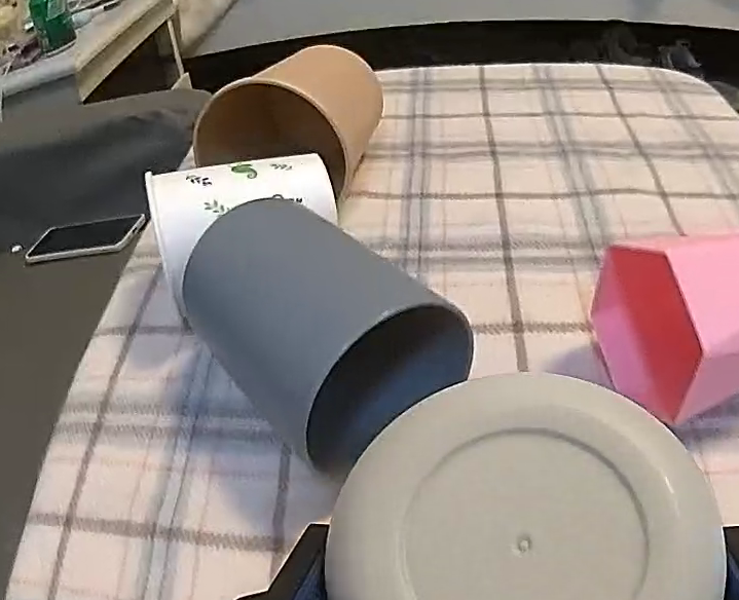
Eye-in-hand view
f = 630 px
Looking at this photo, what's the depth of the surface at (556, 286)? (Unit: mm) approx. 281 millimeters
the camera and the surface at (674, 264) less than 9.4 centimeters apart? no
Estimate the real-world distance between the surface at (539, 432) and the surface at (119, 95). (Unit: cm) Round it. approx. 126 centimeters
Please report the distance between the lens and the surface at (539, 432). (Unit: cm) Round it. approx. 10 centimeters
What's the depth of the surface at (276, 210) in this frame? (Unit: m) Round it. approx. 0.24 meters
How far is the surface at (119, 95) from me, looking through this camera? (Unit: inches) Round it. approx. 45 inches
